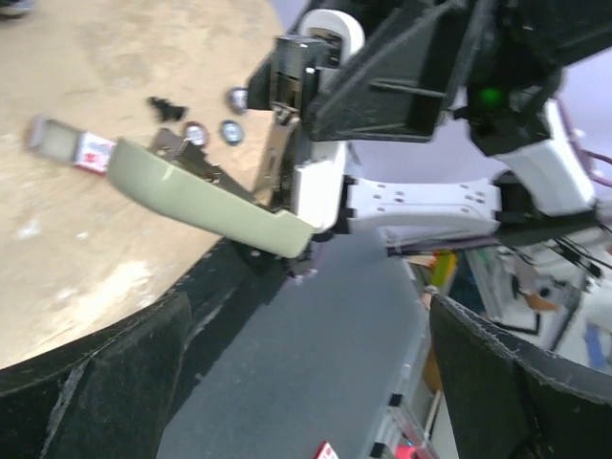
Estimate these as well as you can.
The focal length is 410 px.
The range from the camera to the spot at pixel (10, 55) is 41.3 cm.
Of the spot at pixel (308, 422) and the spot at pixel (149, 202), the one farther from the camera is the spot at pixel (308, 422).
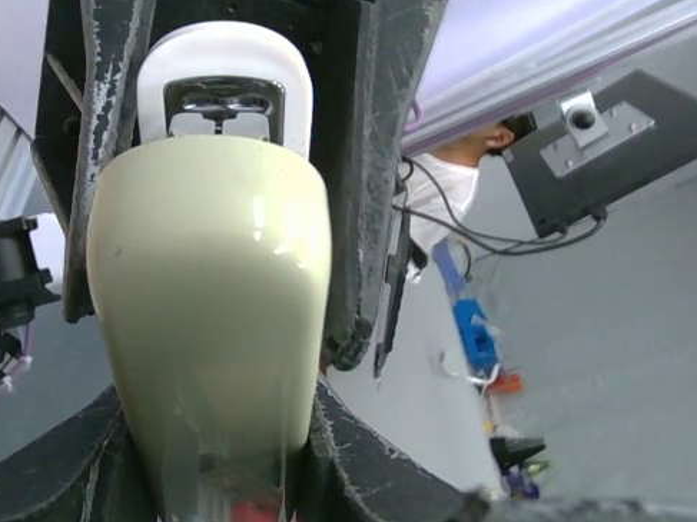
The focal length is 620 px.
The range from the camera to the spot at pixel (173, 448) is 8.5 cm.
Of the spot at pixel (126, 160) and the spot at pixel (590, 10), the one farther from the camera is the spot at pixel (590, 10).
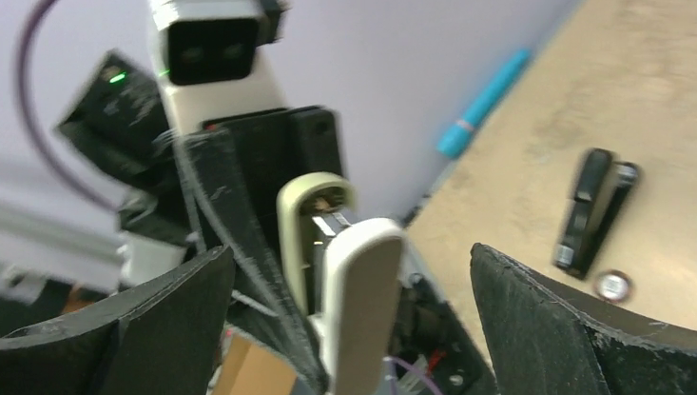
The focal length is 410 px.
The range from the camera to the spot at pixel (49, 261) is 90.4 cm.
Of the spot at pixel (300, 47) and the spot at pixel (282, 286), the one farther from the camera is the spot at pixel (300, 47).
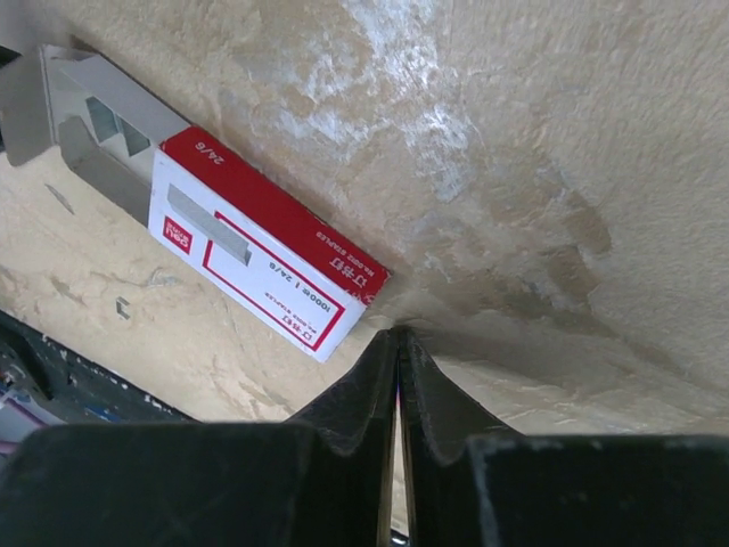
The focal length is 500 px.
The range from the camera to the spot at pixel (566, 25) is 7.9 cm.
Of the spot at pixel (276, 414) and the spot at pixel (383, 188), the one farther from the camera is the spot at pixel (276, 414).
